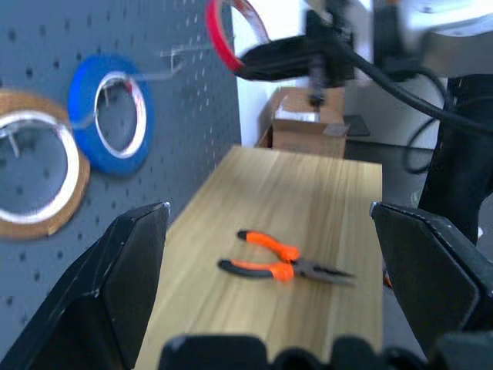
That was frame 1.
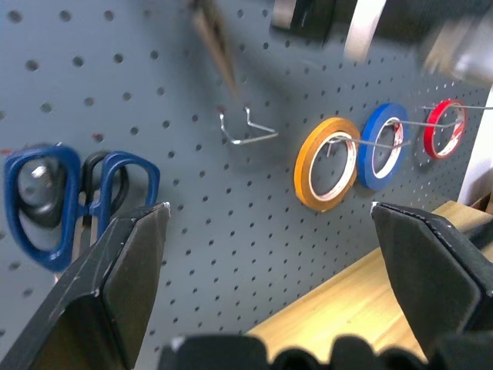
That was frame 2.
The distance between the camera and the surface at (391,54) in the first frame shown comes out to twenty-three centimetres.
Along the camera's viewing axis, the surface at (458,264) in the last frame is seven centimetres out.
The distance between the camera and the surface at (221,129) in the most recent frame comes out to twenty-six centimetres.
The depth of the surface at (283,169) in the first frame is fifty-five centimetres.
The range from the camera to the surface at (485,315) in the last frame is six centimetres.
